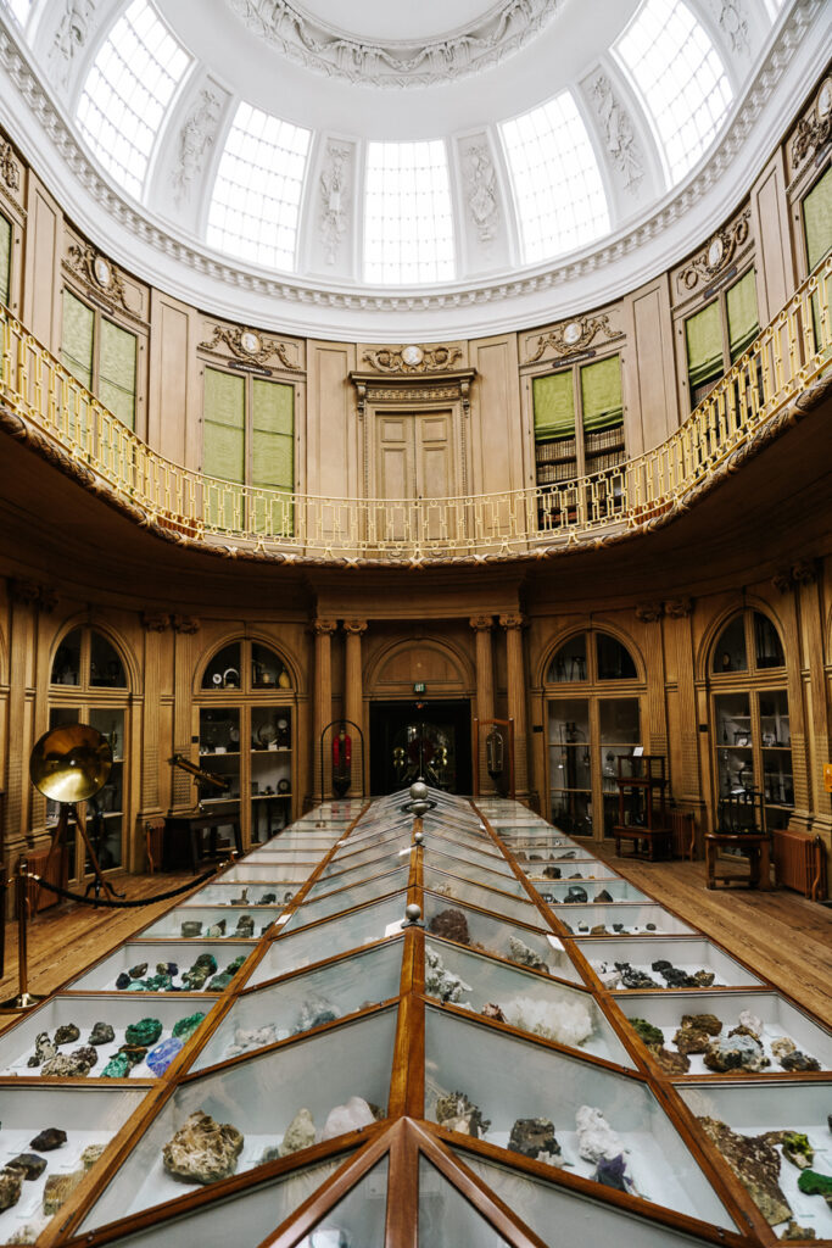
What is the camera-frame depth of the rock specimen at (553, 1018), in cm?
211.7
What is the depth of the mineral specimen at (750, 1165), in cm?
169.3
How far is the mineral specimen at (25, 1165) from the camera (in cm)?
185.1
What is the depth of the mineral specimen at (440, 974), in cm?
213.7
